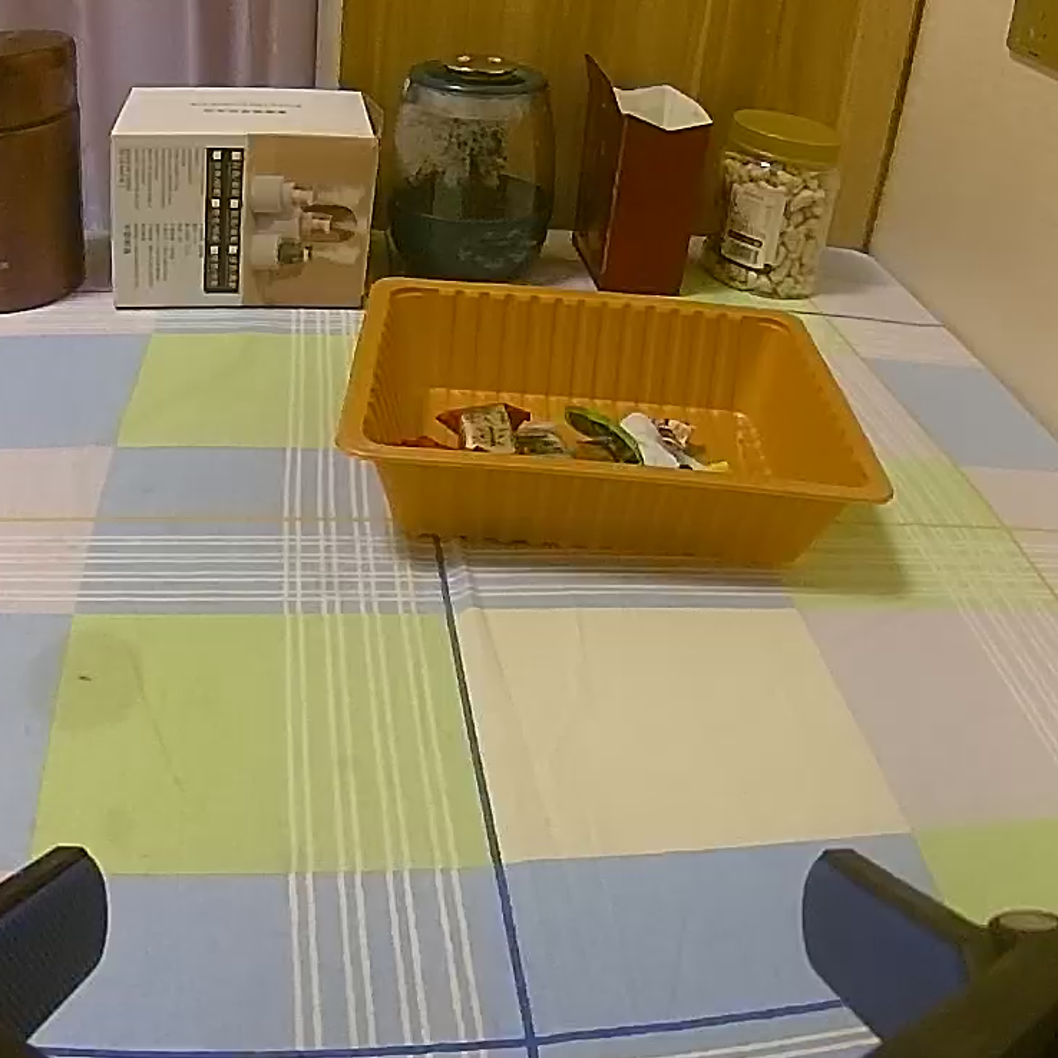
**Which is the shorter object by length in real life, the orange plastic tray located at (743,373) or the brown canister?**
brown canister

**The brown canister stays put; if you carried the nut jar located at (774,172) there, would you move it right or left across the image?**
left

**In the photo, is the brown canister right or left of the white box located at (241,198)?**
left

